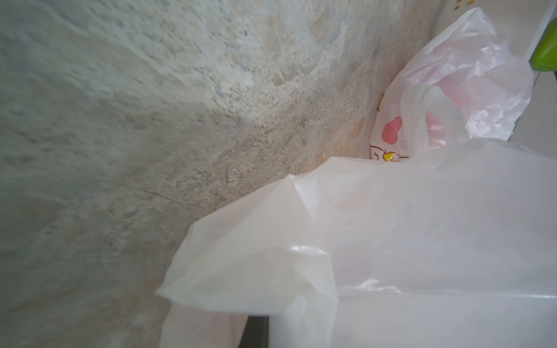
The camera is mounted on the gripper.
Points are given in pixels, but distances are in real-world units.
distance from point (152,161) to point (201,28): 5cm.
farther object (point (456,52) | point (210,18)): Point (456,52).
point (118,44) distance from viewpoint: 6cm.
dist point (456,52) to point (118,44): 26cm.
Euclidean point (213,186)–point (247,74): 5cm.
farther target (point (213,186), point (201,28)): Point (213,186).
